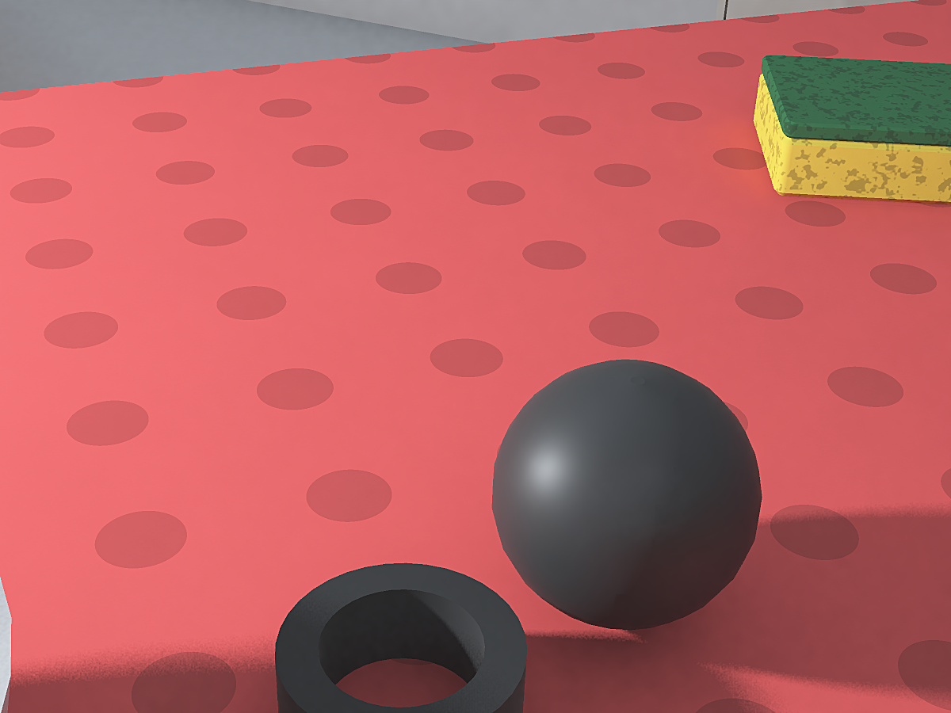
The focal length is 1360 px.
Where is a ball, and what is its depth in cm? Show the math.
Pixel: (626, 494)
Edges: (530, 398), (721, 589)
Apparent span = √((721 − 530)² + (589 − 398)²) = 270 px
Actual span ≈ 5.5 cm
Depth = focal length × actual span ÷ apparent span = 1360 × 5.5 ÷ 270 = 27.7 cm
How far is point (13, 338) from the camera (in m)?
0.388
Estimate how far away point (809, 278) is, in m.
0.434
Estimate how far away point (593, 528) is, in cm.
26.1
